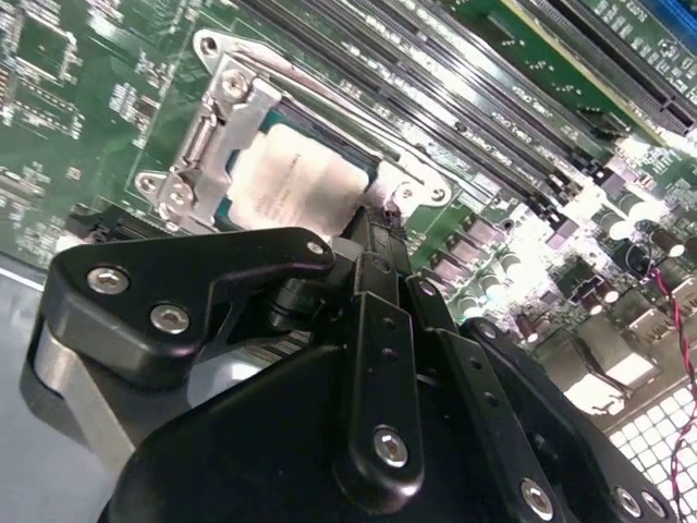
Operator: Which of these is closer to the viewer: the spot at pixel (479, 301) or the spot at pixel (584, 22)?
Robot: The spot at pixel (584, 22)
Operator: Estimate how far from the lens the spot at pixel (357, 287) is. Answer in cm.
Robot: 10.6 cm
Operator: Work out how far the spot at pixel (172, 268) is from the camera's viewpoint. Answer in cm.
Robot: 7.9 cm
Operator: How far away from the viewer does the spot at pixel (251, 93) sit? Answer in cm.
Robot: 13.9 cm
Operator: How far away does the spot at pixel (308, 106) sit from the point where this was shot? Answer in cm.
Robot: 14.4 cm
Operator: I want to know how far the spot at pixel (369, 81) is from the camera. Answer in cm.
Robot: 14.2 cm
